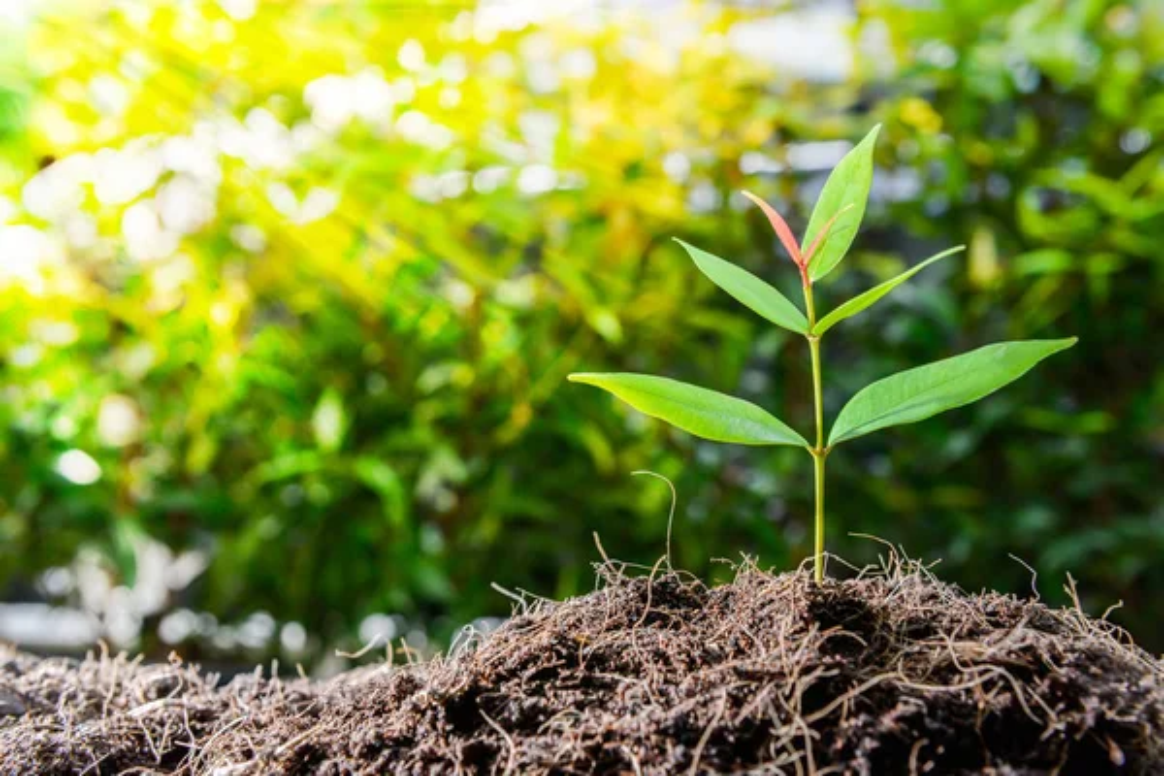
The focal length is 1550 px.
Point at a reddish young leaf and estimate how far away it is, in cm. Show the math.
Pixel: (780, 229)
Edges: (751, 193), (804, 264)
Apparent size = sqrt((804 - 751)**2 + (264 - 193)**2) = 89 px
True size ~ 2.5 cm
Distance from the camera = focal length * true size / apparent size = 1550 * 2.5 / 89 = 43.5 cm
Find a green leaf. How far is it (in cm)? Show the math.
Pixel: (939, 387)
Edges: (833, 425), (1075, 338)
Apparent size = sqrt((1075 - 833)**2 + (425 - 338)**2) = 257 px
True size ~ 7.2 cm
Distance from the camera = focal length * true size / apparent size = 1550 * 7.2 / 257 = 43.4 cm
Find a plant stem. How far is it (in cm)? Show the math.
Pixel: (821, 439)
Edges: (809, 284), (817, 582)
Apparent size = sqrt((817 - 809)**2 + (582 - 284)**2) = 298 px
True size ~ 8.5 cm
Distance from the camera = focal length * true size / apparent size = 1550 * 8.5 / 298 = 44.2 cm
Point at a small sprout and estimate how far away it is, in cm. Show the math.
Pixel: (780, 311)
Edges: (575, 381), (1071, 338)
Apparent size = sqrt((1071 - 575)**2 + (381 - 338)**2) = 498 px
True size ~ 14.1 cm
Distance from the camera = focal length * true size / apparent size = 1550 * 14.1 / 498 = 43.9 cm
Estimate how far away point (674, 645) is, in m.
0.441
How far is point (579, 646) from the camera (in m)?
0.451
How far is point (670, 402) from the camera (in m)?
0.439
